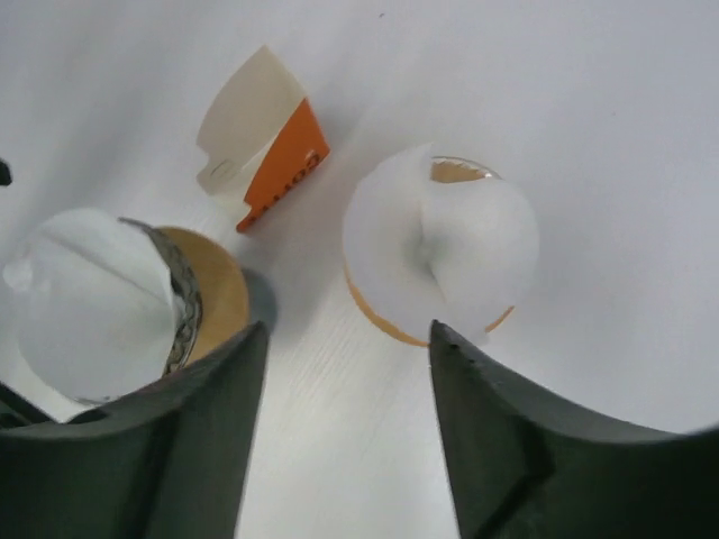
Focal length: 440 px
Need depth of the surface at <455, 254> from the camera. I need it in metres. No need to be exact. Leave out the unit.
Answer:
0.26
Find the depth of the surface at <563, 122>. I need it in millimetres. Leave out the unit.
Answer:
425
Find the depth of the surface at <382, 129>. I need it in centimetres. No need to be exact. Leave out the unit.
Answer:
45
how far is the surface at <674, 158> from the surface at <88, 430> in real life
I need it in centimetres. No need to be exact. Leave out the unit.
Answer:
50
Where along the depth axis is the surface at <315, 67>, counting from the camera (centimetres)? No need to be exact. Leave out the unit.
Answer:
46
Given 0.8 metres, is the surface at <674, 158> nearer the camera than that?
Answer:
Yes.
